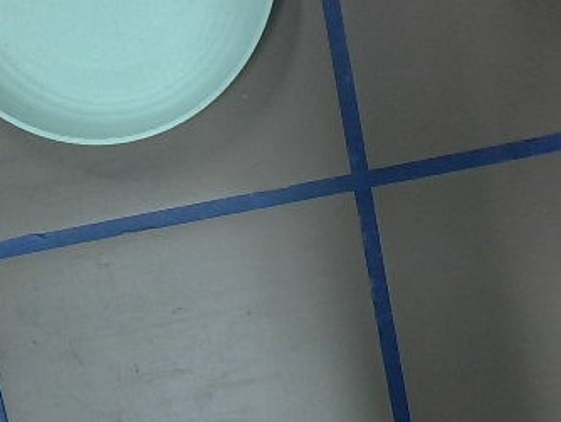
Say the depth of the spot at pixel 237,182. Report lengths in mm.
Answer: I'd say 456 mm.
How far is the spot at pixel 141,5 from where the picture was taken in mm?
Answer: Close to 447 mm.
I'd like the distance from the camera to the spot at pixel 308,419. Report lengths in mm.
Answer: Depth: 464 mm.
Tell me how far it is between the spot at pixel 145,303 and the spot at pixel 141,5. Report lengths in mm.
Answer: Roughly 170 mm in a straight line.
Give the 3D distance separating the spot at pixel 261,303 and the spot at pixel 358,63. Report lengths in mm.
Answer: About 150 mm apart.
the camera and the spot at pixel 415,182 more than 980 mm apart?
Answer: no
